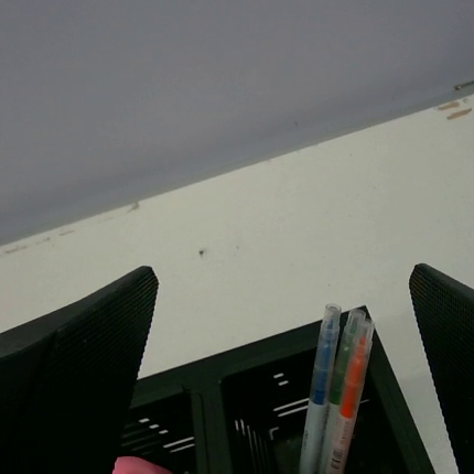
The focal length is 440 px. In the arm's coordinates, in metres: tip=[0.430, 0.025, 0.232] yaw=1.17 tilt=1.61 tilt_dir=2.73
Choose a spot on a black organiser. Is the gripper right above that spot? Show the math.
Black organiser: pixel (225, 413)
Spot straight below the gripper: (327, 371)
Offset right in the picture ~ -0.051 m
Offset up in the picture ~ -0.017 m
Picture right, in the arm's axes = (cos(yaw), sin(yaw)) = (cos(1.17), sin(1.17)) = (0.390, 0.921)
Picture up, in the arm's axes = (-sin(yaw), cos(yaw)) = (-0.921, 0.390)
Move = offset right * picture right + offset up * picture up = -0.051 * (0.390, 0.921) + (-0.017) * (-0.921, 0.390) = (-0.004, -0.054) m
Target = tip + move = (0.430, 0.025) + (-0.004, -0.054) = (0.426, -0.029) m
Distance to move = sqrt((-0.004)**2 + (-0.054)**2) = 0.054 m
Lined up (within 0.02 m)? 0.054 >= 0.02, so no
